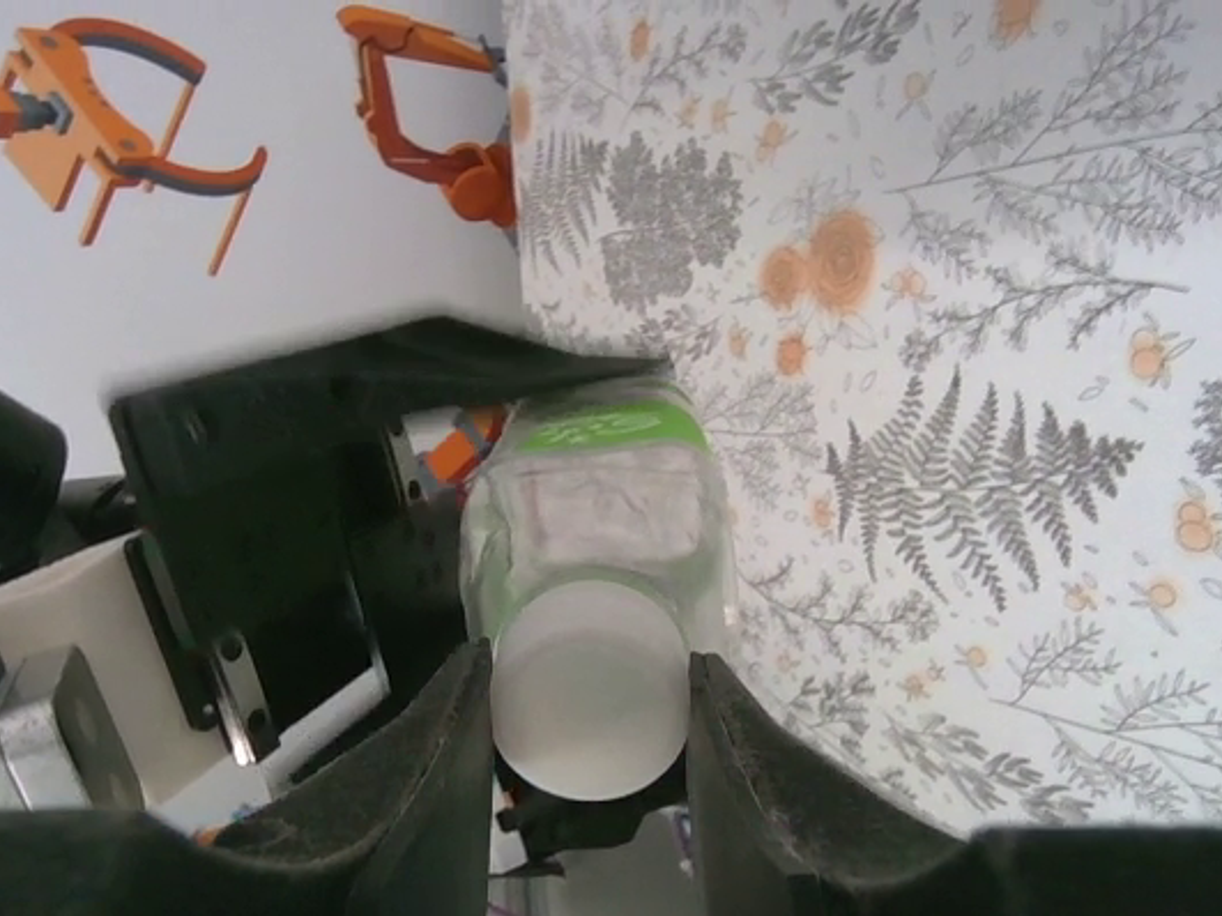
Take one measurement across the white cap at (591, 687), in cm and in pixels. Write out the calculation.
Physical size ~ 3.5 cm
Edge pixels: (591, 581), (591, 799)
Size in pixels = 799 - 581 = 218 px
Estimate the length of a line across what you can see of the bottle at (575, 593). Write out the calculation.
Physical size ~ 5.5 cm
Edge pixels: (466, 606), (732, 576)
Size in pixels = sqrt((732 - 466)**2 + (606 - 576)**2) = 268 px
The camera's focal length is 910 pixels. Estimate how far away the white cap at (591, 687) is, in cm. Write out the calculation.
Depth = focal length * physical size / size in pixels = 910 * 3.5 / 218 = 14.6 cm
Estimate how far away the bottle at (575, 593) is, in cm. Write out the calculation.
Depth = focal length * physical size / size in pixels = 910 * 5.5 / 268 = 18.7 cm
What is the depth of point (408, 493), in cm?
26.3
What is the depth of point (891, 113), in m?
0.37
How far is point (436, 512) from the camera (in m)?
0.27
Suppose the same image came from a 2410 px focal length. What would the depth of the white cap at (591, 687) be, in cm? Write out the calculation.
Depth = focal length * physical size / size in pixels = 2410 * 3.5 / 218 = 38.7 cm
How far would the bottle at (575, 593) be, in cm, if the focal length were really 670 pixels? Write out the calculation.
Depth = focal length * physical size / size in pixels = 670 * 5.5 / 268 = 13.8 cm
